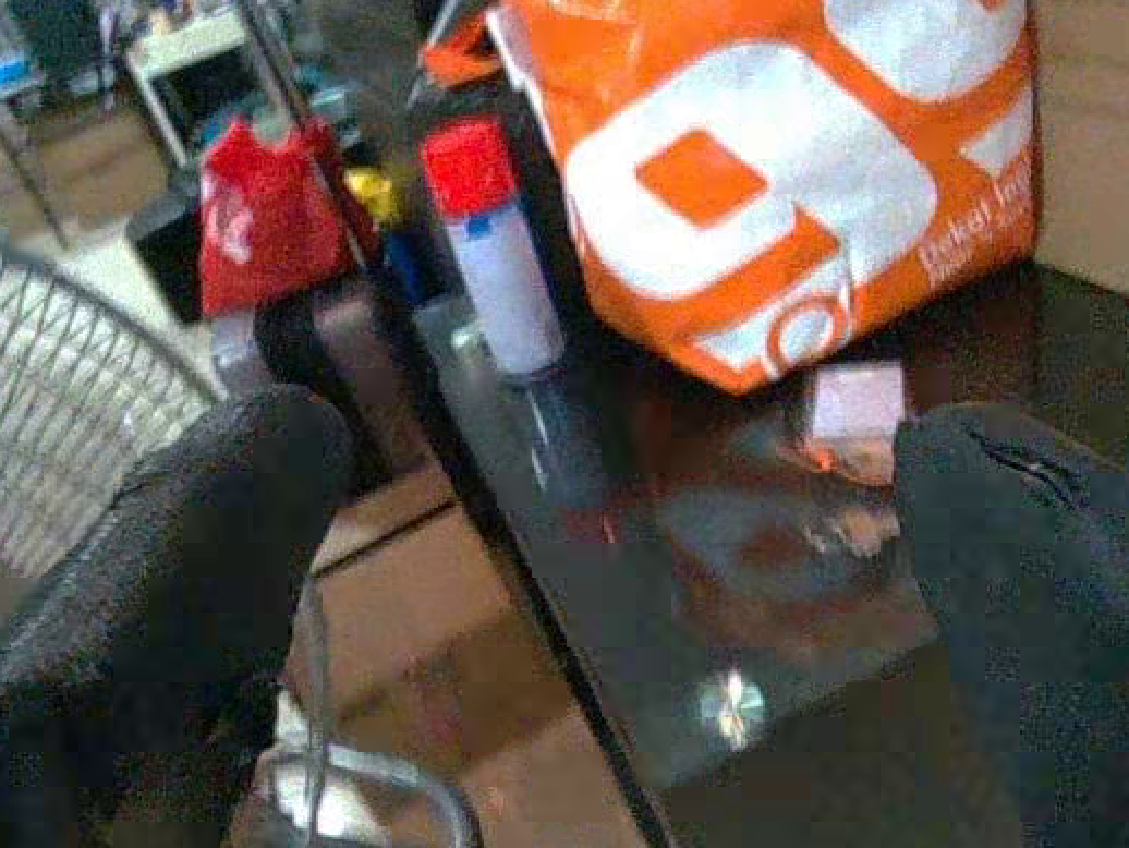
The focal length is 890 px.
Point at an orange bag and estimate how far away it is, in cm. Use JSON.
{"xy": [777, 35], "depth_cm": 48.0}
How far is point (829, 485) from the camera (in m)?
0.491
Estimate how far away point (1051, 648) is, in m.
0.072
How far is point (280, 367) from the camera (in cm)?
114.7
